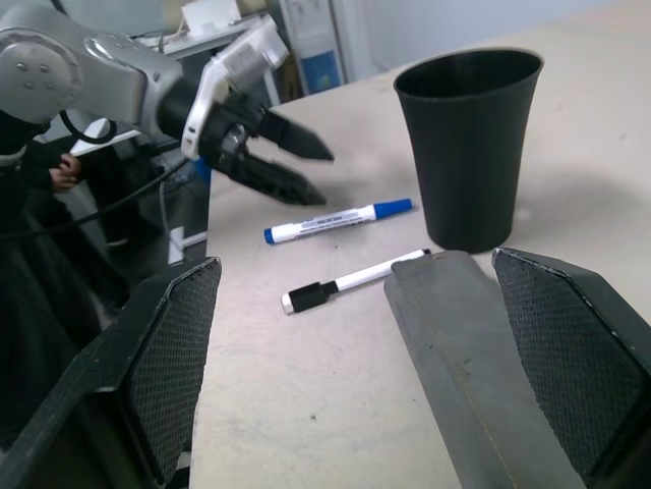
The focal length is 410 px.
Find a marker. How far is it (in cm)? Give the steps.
Location: (382, 209)
Edges: (264, 237), (411, 203)
Size in pixels = sqrt((411 - 264)^2 + (237 - 203)^2) = 151 px
Actual size ≈ 12.7 cm
Depth = focal length * actual size / size in pixels = 410 * 12.7 / 151 = 34.5 cm
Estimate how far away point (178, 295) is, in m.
0.074
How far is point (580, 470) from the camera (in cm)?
6.9
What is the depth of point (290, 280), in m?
0.309
